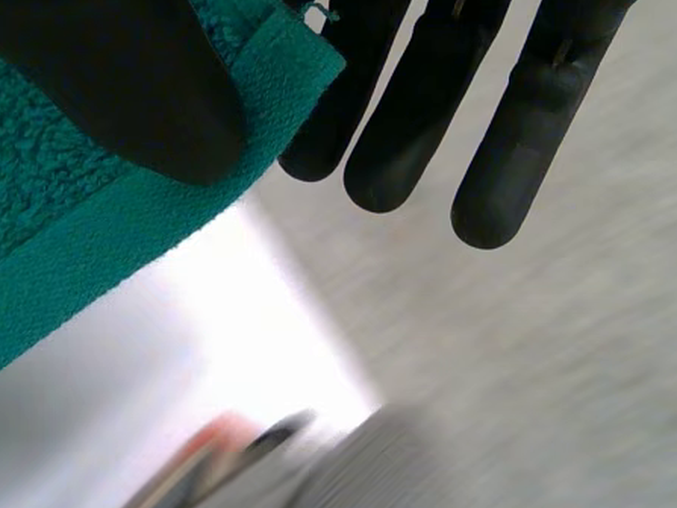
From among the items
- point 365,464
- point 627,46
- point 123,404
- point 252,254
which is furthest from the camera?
point 252,254

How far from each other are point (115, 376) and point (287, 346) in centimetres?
21.7

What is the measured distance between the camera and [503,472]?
0.644 meters

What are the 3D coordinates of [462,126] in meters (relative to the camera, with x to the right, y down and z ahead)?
(0.113, -0.116, 0.548)

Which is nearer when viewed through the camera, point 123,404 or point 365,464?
point 365,464

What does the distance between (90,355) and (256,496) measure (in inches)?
6.69

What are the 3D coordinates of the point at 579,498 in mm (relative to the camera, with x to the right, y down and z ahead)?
(244, 247, 628)

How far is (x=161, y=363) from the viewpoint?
1.380 feet

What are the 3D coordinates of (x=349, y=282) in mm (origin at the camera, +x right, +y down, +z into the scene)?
(10, 30, 627)

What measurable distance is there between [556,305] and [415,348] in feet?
0.474

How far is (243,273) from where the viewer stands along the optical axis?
0.571m

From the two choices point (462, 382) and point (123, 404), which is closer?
point (123, 404)

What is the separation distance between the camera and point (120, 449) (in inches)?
14.07

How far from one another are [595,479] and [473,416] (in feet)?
0.433

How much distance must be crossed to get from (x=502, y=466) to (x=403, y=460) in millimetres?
395

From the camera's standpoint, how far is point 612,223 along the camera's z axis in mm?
540

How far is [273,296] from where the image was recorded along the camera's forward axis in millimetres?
599

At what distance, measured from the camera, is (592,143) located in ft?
1.718

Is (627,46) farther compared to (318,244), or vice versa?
(318,244)

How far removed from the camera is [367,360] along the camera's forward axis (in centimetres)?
64.9

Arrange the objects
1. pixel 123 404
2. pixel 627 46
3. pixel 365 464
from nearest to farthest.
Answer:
pixel 365 464, pixel 123 404, pixel 627 46

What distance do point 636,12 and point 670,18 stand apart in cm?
2.5

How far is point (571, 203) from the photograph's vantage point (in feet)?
1.784
